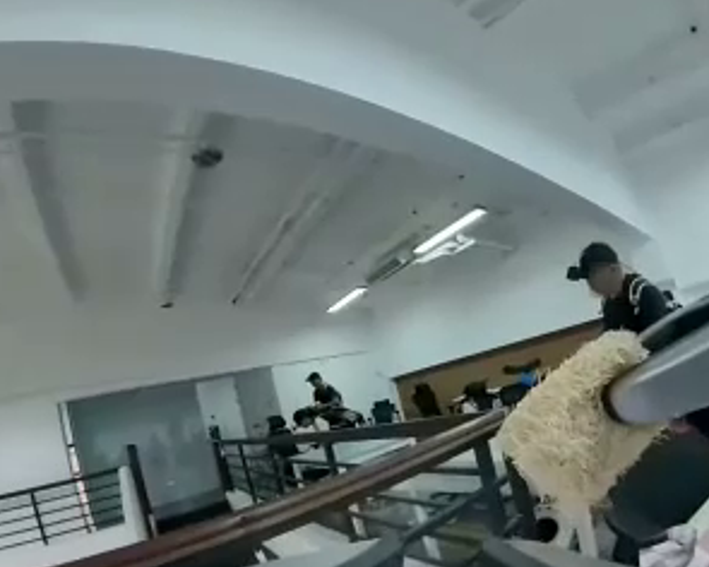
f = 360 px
> How far into the scene is point (227, 335), counting from the camera?
A) 3.40 m
B) 6.54 m
B)
> ok so point (683, 455) and the scrubber located at (570, 438), which one is further away from the camera in this shot
A) point (683, 455)
B) the scrubber located at (570, 438)
A)
> From where this photo was taken, how far away is point (590, 496)?
A) 0.28 m
B) 0.13 m
C) 0.06 m
B)
> How far is point (693, 171) from me, looking through this camera?
A) 3.00 m
B) 4.84 m
A)
> Depth to point (179, 284), please.
A) 1.42 m
B) 2.29 m
C) 5.94 m
D) 3.69 m
C)
> Estimate the camera's range to point (246, 169).
A) 1.08 m
B) 2.53 m
C) 1.65 m
D) 3.86 m
D)
> Quick one: depth of point (527, 210)?
A) 4.87 m
B) 3.17 m
A)
> What is the Euclidean distance between the scrubber located at (570, 438) and point (590, 496)?
A) 0.06 m
B) 0.17 m
C) 0.10 m
D) 0.03 m
D)
